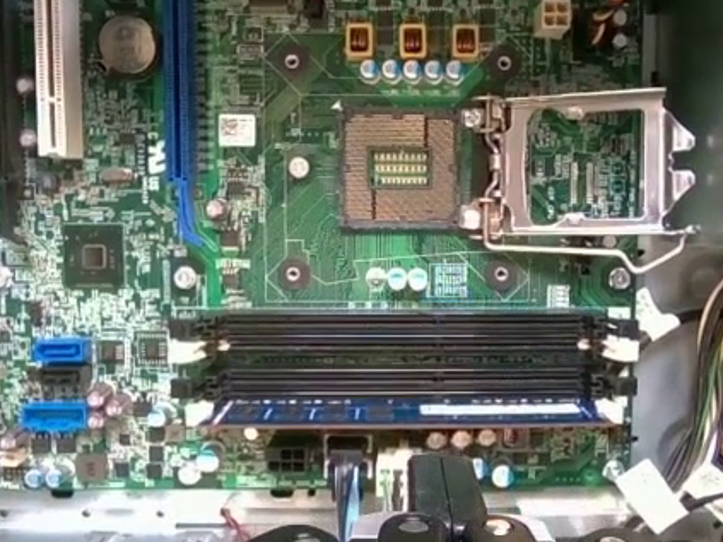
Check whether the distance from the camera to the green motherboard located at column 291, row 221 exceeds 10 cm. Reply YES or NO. YES
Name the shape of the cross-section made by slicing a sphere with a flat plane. The cross-section is a circle.
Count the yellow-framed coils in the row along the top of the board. Three
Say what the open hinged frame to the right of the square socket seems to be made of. Metal
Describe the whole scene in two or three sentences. The view looks down on a green computer motherboard inside a case, with an open square socket near the upper middle and long memory slots below it. A blue slot and a pale slot run down the upper left, and bundled wires sit at the right edge. Dark gripper parts show along the bottom.
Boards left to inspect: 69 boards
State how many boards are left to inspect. 69 boards
